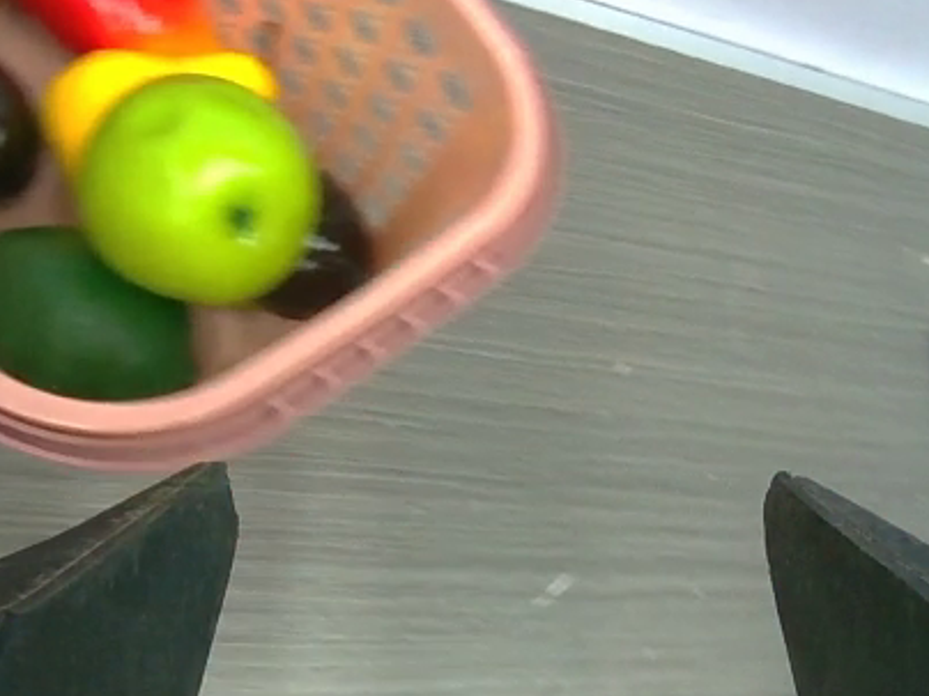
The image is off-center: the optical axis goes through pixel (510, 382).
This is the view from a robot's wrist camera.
Locate the green apple in 3D relative to the camera. Output x, y, z in cm, where the axes are x right, y down, z forward. -10.0, -6.5, 28.5
